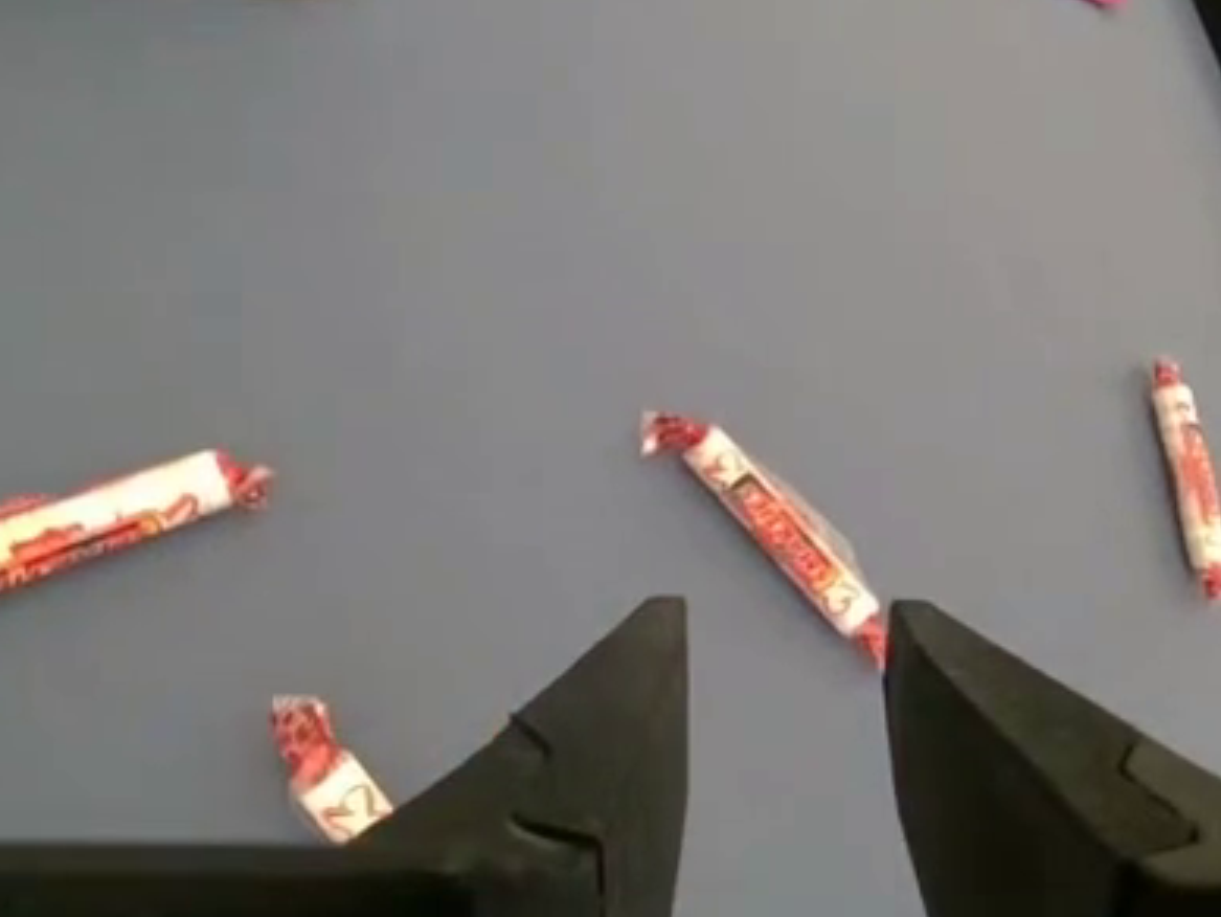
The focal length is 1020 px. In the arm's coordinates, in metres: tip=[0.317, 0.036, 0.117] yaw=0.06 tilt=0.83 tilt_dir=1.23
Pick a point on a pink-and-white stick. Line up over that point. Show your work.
Pink-and-white stick: pixel (764, 532)
Spot straight below the gripper: (510, 755)
Error right in the picture ~ 0.061 m
Error up in the picture ~ 0.058 m
Picture right, in the arm's axes = (cos(yaw), sin(yaw)) = (cos(0.06), sin(0.06)) = (0.998, 0.060)
Picture up, in the arm's axes = (-sin(yaw), cos(yaw)) = (-0.060, 0.998)
Move = error right * picture right + error up * picture up = 0.061 * (0.998, 0.060) + 0.058 * (-0.060, 0.998) = (0.057, 0.062) m
Target = tip + move = (0.317, 0.036) + (0.057, 0.062) = (0.374, 0.098) m
Length of the move = sqrt(0.057**2 + 0.062**2) = 0.084 m
Lined up before moving (within 0.02 m)? 0.084 >= 0.02, so no
